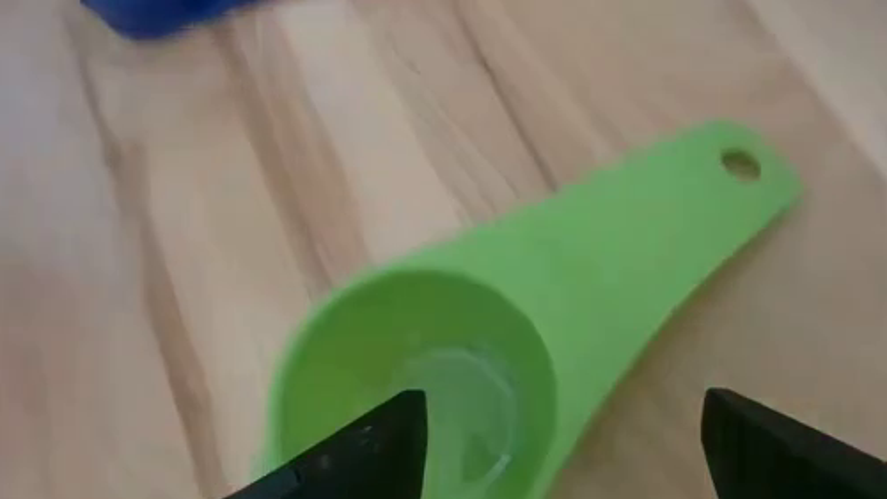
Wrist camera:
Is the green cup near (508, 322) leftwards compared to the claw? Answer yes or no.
Yes
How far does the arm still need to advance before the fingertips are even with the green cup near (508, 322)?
Roughly 2.2 cm
